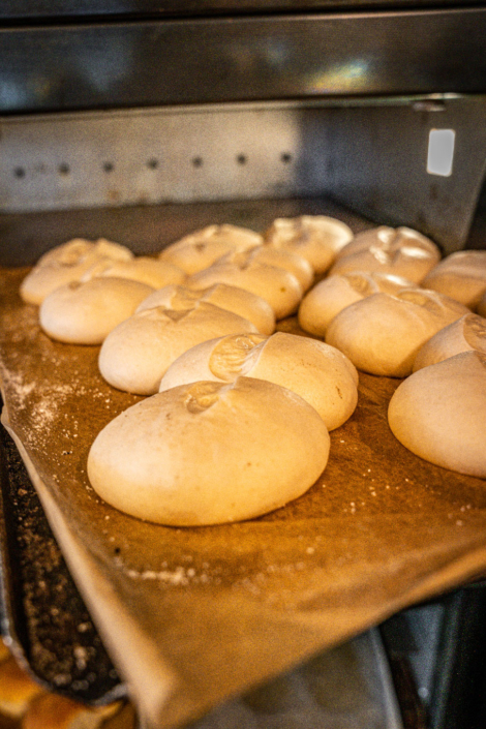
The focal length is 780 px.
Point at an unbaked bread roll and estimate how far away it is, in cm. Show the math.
Pixel: (210, 454)
Opposite edges: (88, 471), (328, 435)
Span in pixels = √((328 - 88)² + (471 - 435)²) = 243 px
Physical span ≈ 10.5 cm
Distance = focal length × physical span / span in pixels = 780 × 10.5 / 243 = 33.7 cm
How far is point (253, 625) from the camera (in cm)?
28.7
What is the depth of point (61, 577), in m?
0.308
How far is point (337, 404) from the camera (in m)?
0.387
